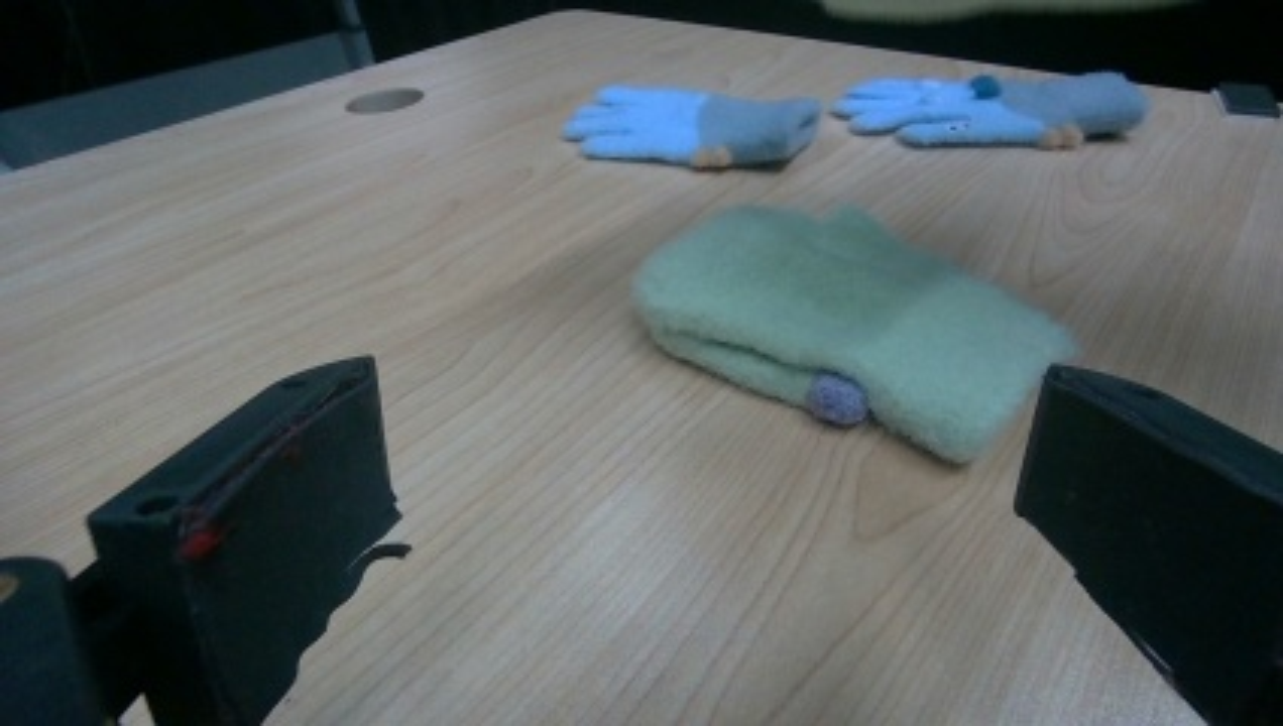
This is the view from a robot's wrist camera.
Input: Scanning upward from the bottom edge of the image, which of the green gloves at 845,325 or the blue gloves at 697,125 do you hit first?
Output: the green gloves
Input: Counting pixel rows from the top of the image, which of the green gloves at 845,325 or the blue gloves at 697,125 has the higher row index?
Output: the green gloves
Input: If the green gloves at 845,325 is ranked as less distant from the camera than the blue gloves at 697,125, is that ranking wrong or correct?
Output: correct
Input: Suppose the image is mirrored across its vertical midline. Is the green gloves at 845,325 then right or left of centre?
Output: left
